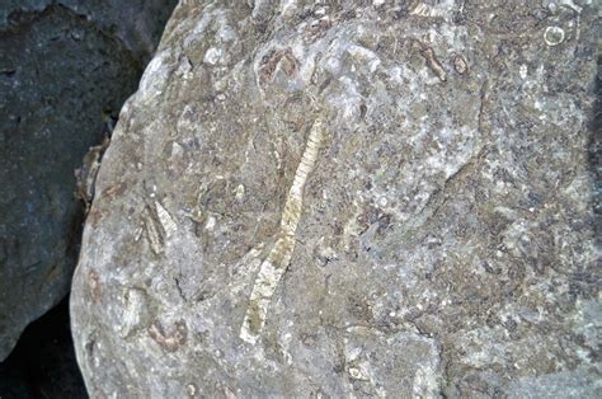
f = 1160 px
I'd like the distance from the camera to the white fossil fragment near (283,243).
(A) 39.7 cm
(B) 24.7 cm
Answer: A
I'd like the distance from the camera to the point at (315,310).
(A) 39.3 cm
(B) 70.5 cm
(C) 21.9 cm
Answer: A
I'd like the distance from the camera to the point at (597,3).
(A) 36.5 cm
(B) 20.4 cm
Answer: A
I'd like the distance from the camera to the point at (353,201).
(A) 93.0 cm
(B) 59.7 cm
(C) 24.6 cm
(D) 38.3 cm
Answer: D
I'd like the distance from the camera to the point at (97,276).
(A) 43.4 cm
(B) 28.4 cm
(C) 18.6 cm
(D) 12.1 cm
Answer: A
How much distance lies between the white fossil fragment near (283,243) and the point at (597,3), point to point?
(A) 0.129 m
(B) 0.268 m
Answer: A
